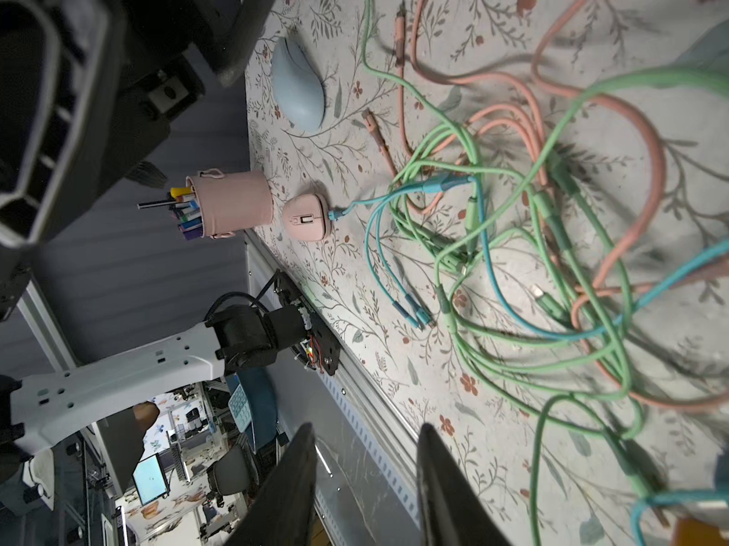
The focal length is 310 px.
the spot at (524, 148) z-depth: 0.188 m
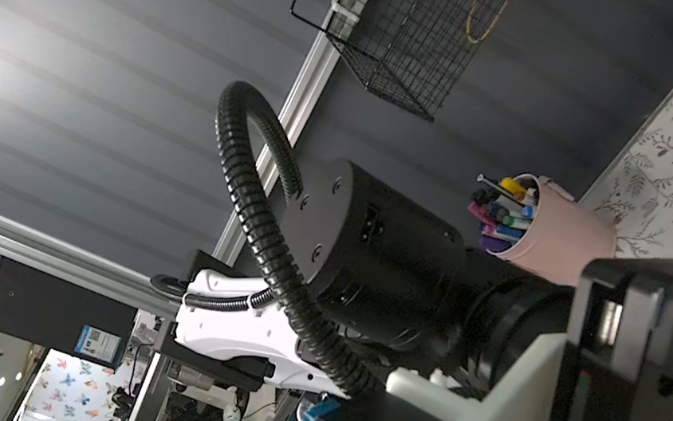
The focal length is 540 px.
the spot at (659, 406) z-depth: 0.136 m
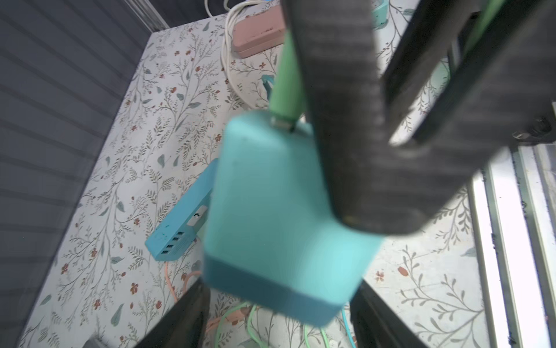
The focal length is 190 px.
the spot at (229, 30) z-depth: 0.463 m
